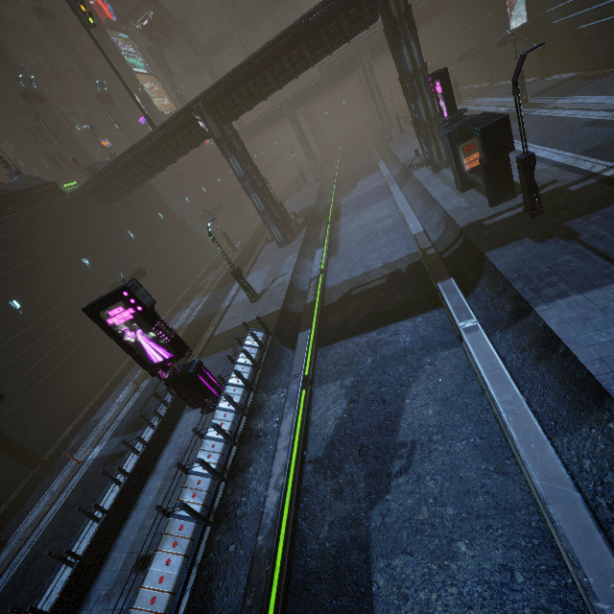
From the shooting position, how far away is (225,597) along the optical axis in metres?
7.59

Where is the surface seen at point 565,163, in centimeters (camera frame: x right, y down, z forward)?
(1232, -684, 1463)

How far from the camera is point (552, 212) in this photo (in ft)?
39.9

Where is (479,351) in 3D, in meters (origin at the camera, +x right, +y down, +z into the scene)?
(5.14, 1.33, 9.17)

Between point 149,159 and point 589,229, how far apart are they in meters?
27.2

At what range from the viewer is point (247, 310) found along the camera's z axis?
19.6 metres

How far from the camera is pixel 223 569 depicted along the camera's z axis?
7996mm

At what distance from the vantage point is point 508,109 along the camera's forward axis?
2645 cm

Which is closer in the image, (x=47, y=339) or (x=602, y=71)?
(x=47, y=339)

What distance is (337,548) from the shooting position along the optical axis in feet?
24.9

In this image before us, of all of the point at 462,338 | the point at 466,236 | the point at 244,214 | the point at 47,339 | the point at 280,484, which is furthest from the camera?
the point at 244,214

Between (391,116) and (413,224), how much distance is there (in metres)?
60.0

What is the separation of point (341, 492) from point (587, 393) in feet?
21.4

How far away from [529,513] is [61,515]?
632 inches

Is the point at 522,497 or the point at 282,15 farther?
the point at 282,15

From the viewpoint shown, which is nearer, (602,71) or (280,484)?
(280,484)

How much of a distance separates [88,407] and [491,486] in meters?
22.6

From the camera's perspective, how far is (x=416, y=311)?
1320 centimetres

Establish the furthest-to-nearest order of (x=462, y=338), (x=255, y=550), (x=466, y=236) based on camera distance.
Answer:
1. (x=466, y=236)
2. (x=462, y=338)
3. (x=255, y=550)

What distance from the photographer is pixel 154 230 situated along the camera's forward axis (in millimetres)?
31953

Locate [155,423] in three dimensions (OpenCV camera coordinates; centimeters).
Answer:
(-702, 542, 1427)

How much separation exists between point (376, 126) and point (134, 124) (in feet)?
154

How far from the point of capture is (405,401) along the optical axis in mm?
9945
